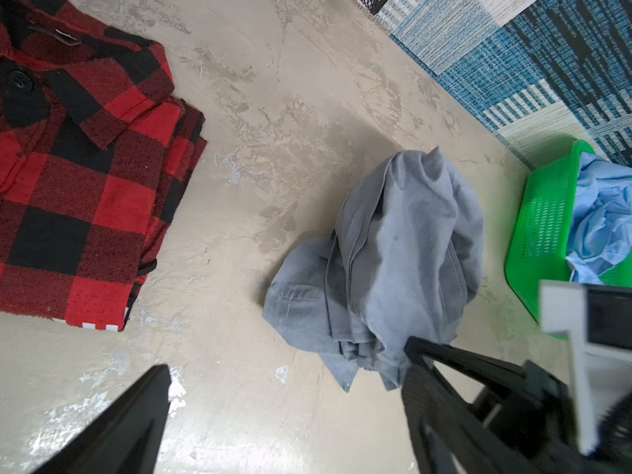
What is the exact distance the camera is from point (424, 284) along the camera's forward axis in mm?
283

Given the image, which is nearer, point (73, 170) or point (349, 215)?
point (73, 170)

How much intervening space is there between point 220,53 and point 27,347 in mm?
320

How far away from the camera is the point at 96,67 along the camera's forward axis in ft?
0.59

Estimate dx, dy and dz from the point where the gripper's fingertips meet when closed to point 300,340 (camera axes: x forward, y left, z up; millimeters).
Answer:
(183, 6, -52)

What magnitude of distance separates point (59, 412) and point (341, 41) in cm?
52.0

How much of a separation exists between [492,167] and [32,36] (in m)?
0.73

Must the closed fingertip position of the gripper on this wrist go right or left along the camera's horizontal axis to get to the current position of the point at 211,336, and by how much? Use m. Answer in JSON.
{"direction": "left", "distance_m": 0.090}

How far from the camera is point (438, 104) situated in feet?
1.74

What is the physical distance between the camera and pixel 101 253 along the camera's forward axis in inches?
7.07

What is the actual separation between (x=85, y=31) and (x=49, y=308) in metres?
0.22

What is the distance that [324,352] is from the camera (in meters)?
0.28

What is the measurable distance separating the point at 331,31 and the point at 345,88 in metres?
0.09

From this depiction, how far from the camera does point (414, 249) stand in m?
0.28

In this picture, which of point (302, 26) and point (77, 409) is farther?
point (302, 26)

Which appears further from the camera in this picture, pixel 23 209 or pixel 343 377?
pixel 343 377

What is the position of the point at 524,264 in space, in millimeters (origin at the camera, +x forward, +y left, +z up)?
(533, -375, -45)

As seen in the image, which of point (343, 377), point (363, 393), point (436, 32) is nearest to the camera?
point (343, 377)

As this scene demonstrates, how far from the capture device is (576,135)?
0.64 metres

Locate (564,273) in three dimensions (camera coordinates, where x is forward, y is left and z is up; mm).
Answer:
(474, -390, -53)

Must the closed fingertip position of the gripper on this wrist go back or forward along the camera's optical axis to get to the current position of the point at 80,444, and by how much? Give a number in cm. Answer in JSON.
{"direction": "back", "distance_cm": 4.4}

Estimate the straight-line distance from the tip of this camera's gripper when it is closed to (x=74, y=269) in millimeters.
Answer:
176

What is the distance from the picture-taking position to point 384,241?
25.7 cm

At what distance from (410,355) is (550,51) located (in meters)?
0.56

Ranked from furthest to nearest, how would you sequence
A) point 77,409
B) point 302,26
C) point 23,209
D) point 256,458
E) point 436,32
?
point 436,32 > point 302,26 > point 256,458 > point 77,409 > point 23,209

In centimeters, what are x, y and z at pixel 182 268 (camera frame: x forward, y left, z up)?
(24.2, 12.9, -2.8)

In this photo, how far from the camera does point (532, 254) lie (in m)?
0.53
